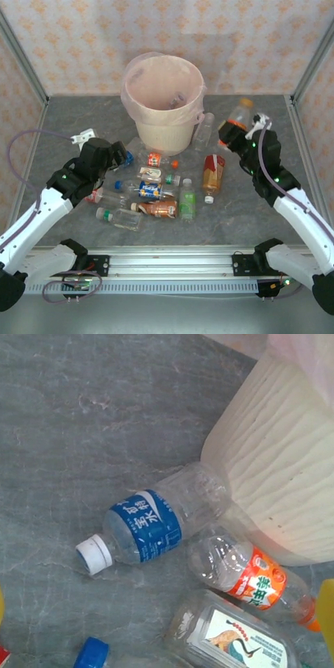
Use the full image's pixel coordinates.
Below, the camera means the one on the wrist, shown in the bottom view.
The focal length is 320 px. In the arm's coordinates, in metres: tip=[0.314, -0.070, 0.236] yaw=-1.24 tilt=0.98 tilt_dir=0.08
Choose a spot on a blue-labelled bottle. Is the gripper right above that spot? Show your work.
Blue-labelled bottle: pixel (155, 520)
Where the gripper would land: (74, 627)
Error right in the picture: about 0.055 m
Error up in the picture: about 0.085 m
Picture right, in the arm's axes = (cos(yaw), sin(yaw)) = (cos(-1.24), sin(-1.24)) = (0.325, -0.946)
Picture up, in the arm's axes = (-sin(yaw), cos(yaw)) = (0.946, 0.325)
Move = error right * picture right + error up * picture up = 0.055 * (0.325, -0.946) + 0.085 * (0.946, 0.325) = (0.098, -0.024) m
New position = tip + move = (0.314, -0.070) + (0.098, -0.024) = (0.412, -0.094) m
Length of the move = sqrt(0.098^2 + (-0.024)^2) = 0.101 m
Lined up (within 0.02 m)? 0.101 >= 0.02, so no
